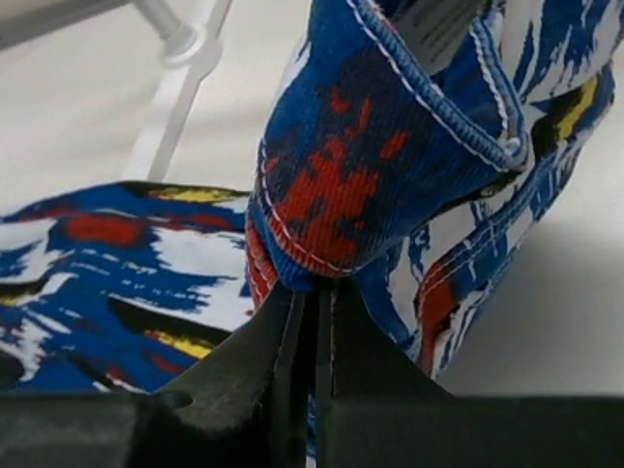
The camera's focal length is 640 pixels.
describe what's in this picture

A dark gripper is up against a bunched piece of stitched fabric with a blue, white, red, yellow and black pattern, with a pale surface behind it.

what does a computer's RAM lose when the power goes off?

It loses whatever data was stored in it, since standard RAM is volatile.

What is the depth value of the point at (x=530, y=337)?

Roughly 0.355 meters from the viewpoint.

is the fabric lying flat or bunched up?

bunched up and folded

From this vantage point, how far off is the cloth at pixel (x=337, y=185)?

Its depth is about 0.109 meters.

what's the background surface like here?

plain white or off-white surface

